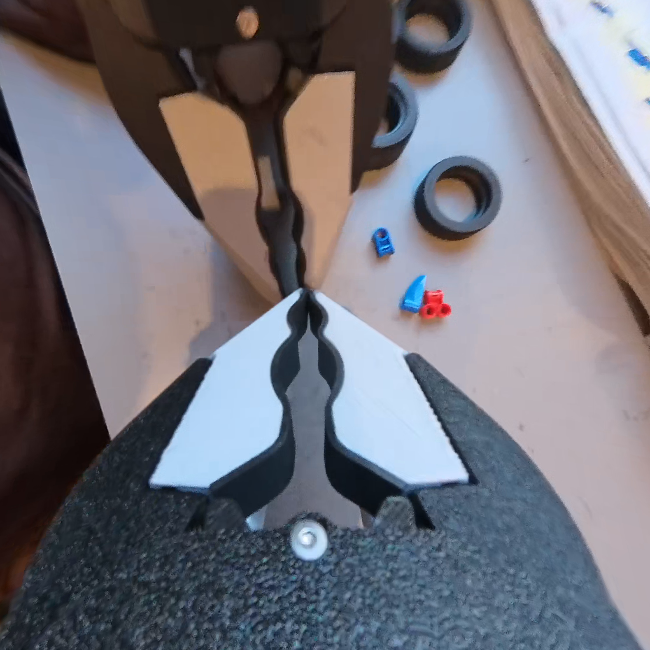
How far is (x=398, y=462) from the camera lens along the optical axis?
0.07 metres

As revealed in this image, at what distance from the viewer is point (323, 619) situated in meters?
0.04

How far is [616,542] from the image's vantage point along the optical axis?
0.19 meters

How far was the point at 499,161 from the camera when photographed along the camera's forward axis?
196 millimetres

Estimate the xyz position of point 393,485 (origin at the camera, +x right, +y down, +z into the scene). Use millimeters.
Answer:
(13, 31, 64)

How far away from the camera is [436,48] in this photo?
18.1 centimetres

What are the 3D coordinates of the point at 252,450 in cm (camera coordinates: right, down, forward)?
(-1.5, 2.6, 6.8)

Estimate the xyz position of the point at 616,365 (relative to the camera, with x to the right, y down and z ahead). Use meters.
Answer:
(0.162, 0.023, 0.193)

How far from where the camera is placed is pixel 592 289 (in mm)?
195

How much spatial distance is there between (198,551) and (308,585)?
0.02 meters

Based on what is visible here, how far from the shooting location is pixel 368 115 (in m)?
0.12

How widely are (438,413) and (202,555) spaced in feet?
0.19

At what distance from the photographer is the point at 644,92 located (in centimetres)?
17.2

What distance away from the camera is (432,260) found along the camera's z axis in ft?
0.62

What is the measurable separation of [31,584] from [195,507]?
0.02m

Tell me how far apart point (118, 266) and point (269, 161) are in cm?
10.1

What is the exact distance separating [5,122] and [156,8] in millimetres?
306
